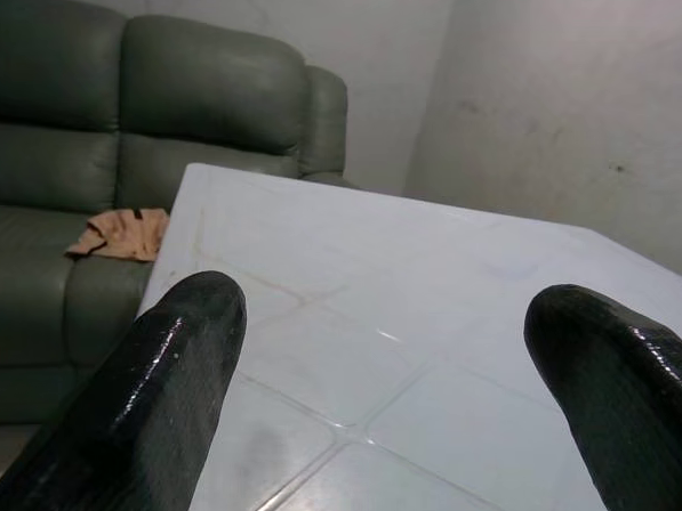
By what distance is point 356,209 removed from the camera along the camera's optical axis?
74.6 cm

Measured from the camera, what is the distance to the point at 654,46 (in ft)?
3.031

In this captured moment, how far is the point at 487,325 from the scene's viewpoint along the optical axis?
42.5 cm

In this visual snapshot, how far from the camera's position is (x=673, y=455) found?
0.060 meters

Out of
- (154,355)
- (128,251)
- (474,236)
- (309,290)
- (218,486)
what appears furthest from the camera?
(128,251)

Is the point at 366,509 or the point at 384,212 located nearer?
the point at 366,509

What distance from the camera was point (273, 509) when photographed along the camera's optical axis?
212 mm

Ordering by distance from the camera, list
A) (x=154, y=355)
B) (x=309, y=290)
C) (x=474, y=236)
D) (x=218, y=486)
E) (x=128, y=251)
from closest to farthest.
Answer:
(x=154, y=355), (x=218, y=486), (x=309, y=290), (x=474, y=236), (x=128, y=251)

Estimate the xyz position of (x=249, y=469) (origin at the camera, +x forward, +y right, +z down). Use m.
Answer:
(0.230, -0.045, 0.107)

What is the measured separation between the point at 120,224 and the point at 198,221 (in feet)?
2.104

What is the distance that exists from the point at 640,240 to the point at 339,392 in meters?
0.883

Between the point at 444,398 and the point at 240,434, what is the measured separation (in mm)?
141

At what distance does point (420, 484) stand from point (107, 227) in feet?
3.206

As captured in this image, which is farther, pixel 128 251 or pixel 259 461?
pixel 128 251

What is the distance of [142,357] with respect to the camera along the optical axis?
0.067 metres

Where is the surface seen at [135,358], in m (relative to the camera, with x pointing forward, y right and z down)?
(0.067, -0.030, 0.015)

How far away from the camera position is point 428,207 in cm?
80.7

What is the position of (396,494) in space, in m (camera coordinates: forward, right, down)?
(0.234, 0.029, 0.122)

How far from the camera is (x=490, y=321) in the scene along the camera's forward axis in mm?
436

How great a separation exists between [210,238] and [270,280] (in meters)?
0.098

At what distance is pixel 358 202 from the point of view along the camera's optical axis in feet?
2.554

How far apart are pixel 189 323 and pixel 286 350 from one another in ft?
0.839

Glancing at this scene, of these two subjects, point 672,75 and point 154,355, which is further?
point 672,75
